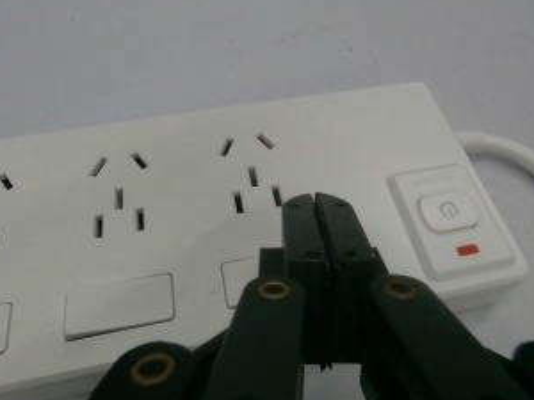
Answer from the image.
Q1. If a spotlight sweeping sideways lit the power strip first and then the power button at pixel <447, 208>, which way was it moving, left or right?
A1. right

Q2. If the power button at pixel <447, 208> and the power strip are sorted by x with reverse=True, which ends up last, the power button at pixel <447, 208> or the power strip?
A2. the power strip

